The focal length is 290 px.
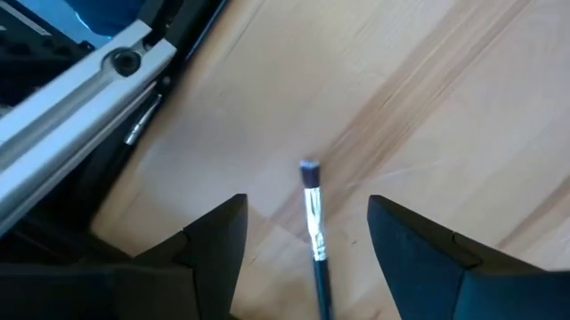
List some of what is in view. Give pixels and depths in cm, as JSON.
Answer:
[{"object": "paintbrush", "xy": [312, 209], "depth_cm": 14.2}]

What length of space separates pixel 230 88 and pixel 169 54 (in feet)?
0.089

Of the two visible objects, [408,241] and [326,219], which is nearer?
[408,241]

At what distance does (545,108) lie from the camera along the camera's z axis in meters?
0.127

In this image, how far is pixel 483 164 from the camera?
135 millimetres

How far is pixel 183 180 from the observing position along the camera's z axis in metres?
0.139

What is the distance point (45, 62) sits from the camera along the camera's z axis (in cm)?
11.5

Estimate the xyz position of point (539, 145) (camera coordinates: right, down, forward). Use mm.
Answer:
(117, -6, 132)

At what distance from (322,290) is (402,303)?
78mm

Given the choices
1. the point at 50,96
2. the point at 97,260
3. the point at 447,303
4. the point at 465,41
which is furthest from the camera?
the point at 97,260

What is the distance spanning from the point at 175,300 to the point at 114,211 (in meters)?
0.115

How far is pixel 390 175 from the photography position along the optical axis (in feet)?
0.451

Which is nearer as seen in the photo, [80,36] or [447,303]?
[447,303]

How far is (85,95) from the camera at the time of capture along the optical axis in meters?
0.098

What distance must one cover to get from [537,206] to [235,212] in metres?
0.150

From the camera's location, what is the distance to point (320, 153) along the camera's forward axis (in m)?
0.134

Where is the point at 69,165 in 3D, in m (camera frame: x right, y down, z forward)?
(-0.073, 0.003, 0.098)

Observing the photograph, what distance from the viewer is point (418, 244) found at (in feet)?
0.242
